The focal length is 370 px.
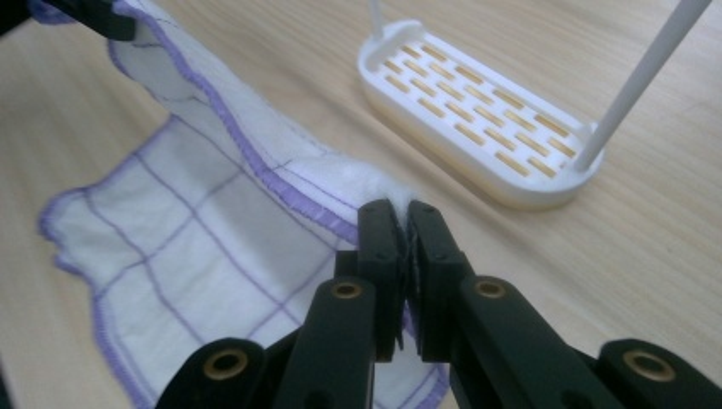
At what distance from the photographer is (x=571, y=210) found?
208 mm

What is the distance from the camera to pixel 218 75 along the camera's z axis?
0.520ft

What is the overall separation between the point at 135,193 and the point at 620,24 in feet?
1.20

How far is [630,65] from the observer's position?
243 mm

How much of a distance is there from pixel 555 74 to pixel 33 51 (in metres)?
0.46

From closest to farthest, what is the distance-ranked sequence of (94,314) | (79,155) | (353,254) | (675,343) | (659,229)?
1. (353,254)
2. (675,343)
3. (659,229)
4. (94,314)
5. (79,155)

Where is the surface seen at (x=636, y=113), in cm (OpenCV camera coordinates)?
(17.2, -5.7, 22.7)

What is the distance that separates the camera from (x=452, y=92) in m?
0.24

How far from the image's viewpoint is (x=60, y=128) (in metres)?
0.30

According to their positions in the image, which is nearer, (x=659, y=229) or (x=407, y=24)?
(x=659, y=229)

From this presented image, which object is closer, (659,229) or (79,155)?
(659,229)

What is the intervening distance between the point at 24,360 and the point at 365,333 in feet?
0.89

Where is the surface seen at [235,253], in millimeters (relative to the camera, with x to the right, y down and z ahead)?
(-77, 30, 231)

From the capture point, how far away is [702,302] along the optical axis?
179 millimetres

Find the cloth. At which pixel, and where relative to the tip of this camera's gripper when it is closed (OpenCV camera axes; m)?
(196,230), offset (-0.116, 0.008, 0.130)

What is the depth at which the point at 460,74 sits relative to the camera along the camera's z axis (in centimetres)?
24.8

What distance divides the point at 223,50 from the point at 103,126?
0.378ft

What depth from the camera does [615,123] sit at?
0.503ft
